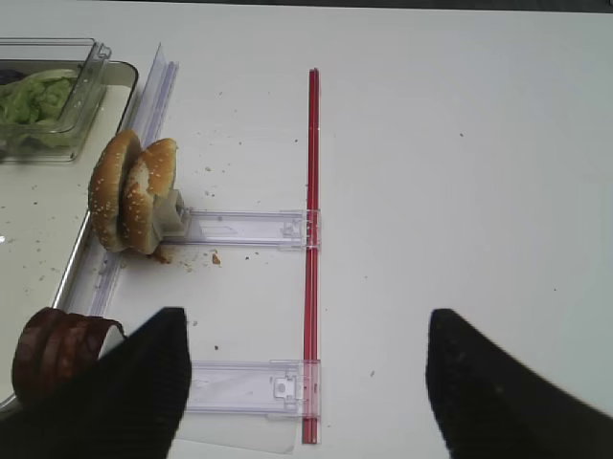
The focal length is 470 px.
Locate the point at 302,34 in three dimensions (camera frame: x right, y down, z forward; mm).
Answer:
(-9, -228, 592)

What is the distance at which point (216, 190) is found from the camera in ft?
1.429

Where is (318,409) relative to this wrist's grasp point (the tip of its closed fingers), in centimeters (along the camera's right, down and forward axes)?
(0.6, 10.0, 20.2)

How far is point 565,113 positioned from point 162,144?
426 millimetres

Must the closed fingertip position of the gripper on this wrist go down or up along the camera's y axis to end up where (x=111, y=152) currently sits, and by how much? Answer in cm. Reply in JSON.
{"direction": "up", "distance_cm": 7.8}

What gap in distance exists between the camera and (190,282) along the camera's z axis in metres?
0.377

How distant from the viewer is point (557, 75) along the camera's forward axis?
0.557 metres

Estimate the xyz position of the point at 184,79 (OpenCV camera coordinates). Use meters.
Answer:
(-0.141, -0.153, 0.532)

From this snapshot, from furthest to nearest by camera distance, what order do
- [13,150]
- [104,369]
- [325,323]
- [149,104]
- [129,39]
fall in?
1. [129,39]
2. [149,104]
3. [13,150]
4. [325,323]
5. [104,369]

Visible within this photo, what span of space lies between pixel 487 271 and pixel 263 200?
20.3 cm

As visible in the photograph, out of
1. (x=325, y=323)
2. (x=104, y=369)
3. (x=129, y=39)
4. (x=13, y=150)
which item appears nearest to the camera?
(x=104, y=369)

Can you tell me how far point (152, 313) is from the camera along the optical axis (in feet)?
1.182

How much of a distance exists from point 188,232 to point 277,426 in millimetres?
177

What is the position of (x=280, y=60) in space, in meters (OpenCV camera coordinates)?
(-0.035, -0.185, 0.559)

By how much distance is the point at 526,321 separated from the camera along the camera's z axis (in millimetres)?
365

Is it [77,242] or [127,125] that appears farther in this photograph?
[127,125]

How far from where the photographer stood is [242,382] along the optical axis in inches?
13.03

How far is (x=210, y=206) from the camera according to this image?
0.425 metres

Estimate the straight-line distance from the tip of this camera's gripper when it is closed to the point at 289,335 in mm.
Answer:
241

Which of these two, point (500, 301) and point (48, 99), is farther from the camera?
point (48, 99)

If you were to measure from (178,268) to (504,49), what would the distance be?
47.4 cm

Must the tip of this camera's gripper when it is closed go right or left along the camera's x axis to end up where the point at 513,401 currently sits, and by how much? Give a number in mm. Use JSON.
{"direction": "right", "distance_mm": 33}

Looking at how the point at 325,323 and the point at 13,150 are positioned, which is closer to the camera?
the point at 325,323

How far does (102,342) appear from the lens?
0.936 feet

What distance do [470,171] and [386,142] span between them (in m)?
0.087

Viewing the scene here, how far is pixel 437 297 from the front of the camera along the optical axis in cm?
37.5

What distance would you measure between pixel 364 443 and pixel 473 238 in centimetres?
19.7
